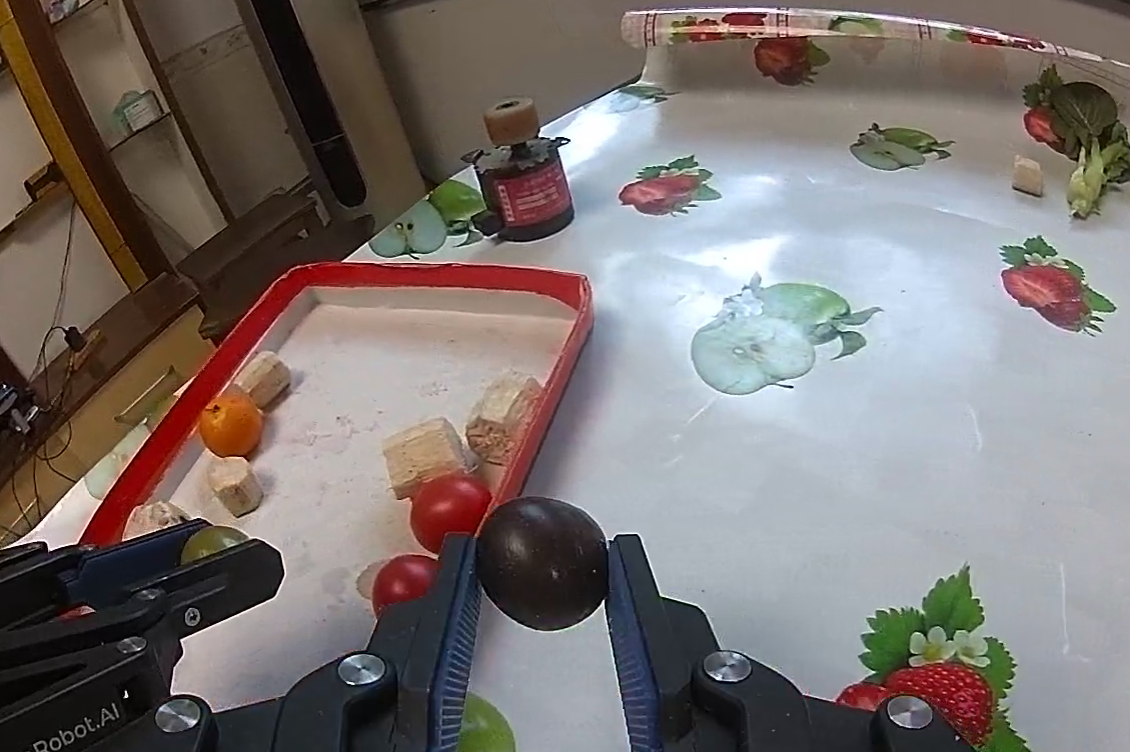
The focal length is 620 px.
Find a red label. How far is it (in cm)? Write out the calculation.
Pixel: (529, 199)
Endpoints: (499, 205), (568, 186)
Span in the image = sqrt((568 - 499)^2 + (205 - 186)^2) = 72 px
Real span ≈ 4.8 cm
Distance from the camera = focal length * real span / span in the image = 620 * 4.8 / 72 = 41.3 cm
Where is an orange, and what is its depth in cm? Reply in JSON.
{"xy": [229, 424], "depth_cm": 28.8}
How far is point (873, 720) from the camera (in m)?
0.07
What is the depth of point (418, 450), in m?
0.24
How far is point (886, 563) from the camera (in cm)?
18.7
